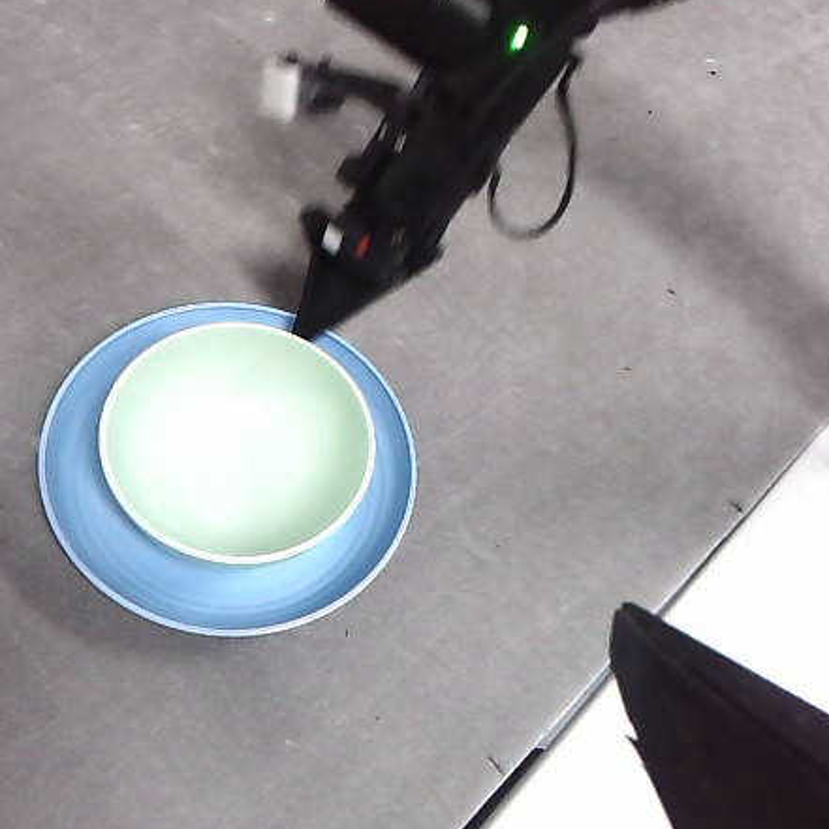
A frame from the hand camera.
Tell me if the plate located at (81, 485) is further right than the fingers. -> No
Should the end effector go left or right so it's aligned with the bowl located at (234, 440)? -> Left
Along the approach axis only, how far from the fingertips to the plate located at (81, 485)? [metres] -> 0.306m
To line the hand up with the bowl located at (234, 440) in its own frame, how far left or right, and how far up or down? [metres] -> 0.038m to the left, 0.102m down
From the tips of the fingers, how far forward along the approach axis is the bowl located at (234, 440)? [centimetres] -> 33.8cm
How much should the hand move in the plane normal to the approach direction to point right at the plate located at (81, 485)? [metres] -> 0.116m to the left, 0.115m down
